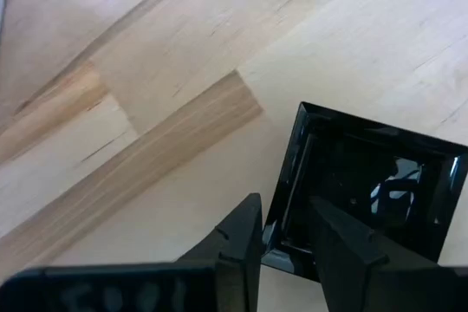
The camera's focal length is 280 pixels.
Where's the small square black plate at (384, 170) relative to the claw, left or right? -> right
